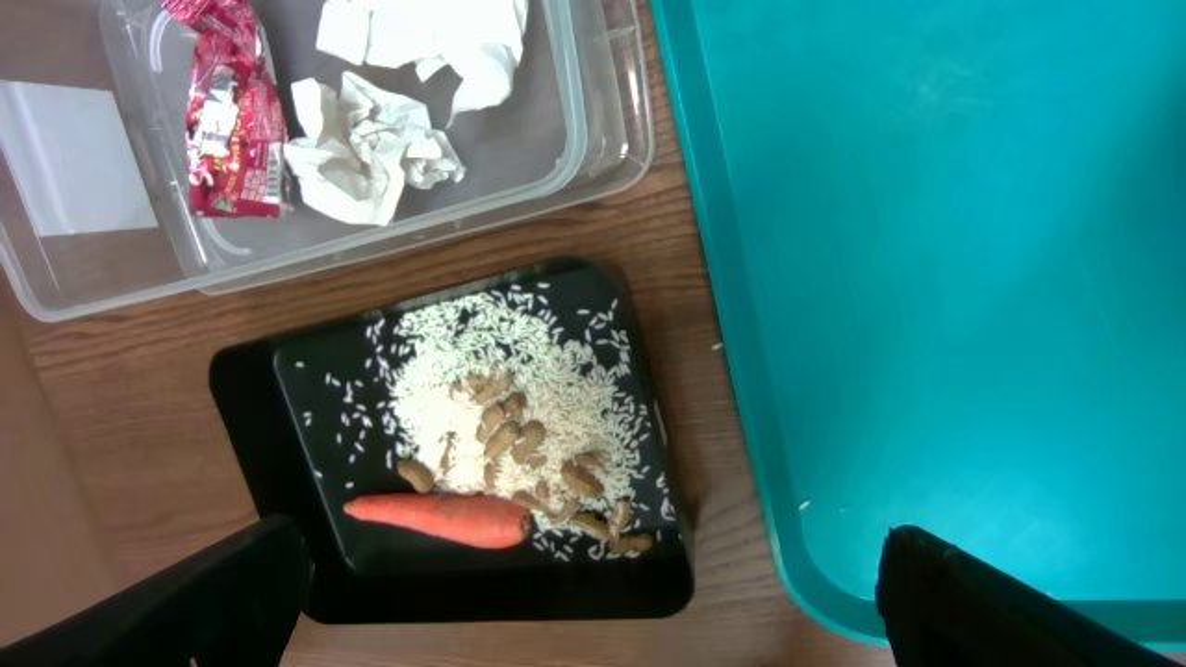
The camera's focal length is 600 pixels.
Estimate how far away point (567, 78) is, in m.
0.29
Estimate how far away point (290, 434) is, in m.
0.40
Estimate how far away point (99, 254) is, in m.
0.33
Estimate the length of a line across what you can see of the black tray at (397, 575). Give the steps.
True size ≈ 19.5 cm
Edge pixels: (410, 300), (489, 620)
Size in pixels = sqrt((489 - 410)^2 + (620 - 300)^2) = 330 px
